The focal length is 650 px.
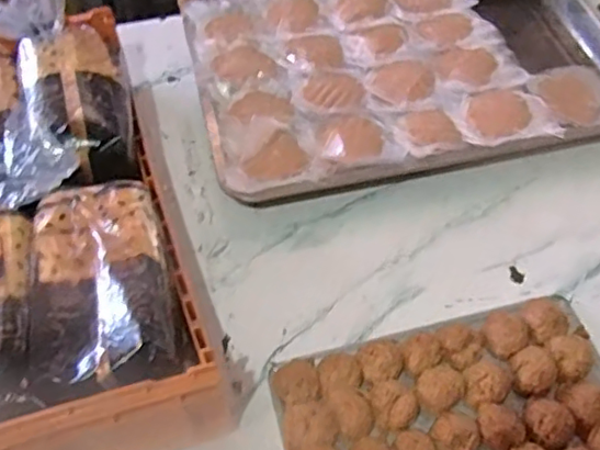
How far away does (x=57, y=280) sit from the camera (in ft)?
1.949

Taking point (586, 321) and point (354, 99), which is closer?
point (586, 321)

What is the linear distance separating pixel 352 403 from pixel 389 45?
0.531 meters

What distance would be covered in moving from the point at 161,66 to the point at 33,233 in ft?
1.414

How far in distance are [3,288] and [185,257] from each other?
0.674 feet

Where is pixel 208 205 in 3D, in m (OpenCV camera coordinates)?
(-0.110, -0.023, 0.801)

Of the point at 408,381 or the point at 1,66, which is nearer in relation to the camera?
the point at 408,381

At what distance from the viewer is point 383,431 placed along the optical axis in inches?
24.05

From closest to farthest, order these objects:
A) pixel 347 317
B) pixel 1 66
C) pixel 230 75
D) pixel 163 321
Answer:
pixel 163 321 → pixel 347 317 → pixel 1 66 → pixel 230 75

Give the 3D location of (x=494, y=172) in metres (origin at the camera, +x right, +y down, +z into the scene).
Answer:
(0.247, -0.066, 0.827)

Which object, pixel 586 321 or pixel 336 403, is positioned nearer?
pixel 336 403

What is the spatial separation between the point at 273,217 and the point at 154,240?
20.4 centimetres

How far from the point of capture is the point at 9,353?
21.43 inches

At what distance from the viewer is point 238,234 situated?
777mm

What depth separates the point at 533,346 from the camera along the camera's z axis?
0.643 meters

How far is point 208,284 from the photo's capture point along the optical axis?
0.725m

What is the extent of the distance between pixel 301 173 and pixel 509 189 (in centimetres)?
26.5

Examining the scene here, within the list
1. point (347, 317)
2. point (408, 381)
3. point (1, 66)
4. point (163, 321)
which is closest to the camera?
point (163, 321)

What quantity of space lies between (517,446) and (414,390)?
0.350 feet

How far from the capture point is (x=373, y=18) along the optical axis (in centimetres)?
96.3

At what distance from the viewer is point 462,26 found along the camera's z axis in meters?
0.947

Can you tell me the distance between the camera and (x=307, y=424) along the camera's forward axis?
1.939 feet

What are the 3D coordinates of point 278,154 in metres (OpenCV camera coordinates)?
(-0.026, -0.085, 0.802)
